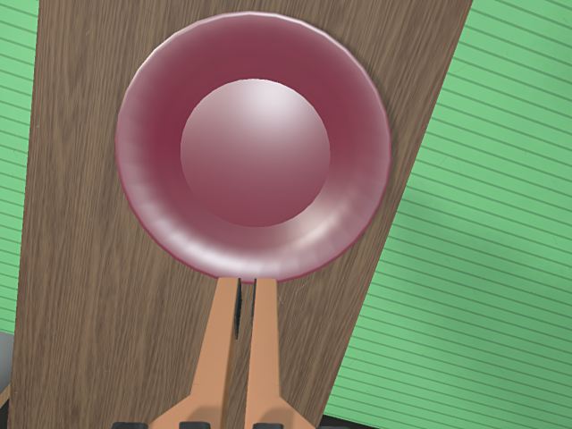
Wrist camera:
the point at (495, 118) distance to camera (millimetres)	331
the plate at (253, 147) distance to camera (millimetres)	332
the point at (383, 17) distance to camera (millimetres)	307
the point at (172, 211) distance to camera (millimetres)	340
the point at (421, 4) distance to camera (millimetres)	305
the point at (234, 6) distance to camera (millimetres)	304
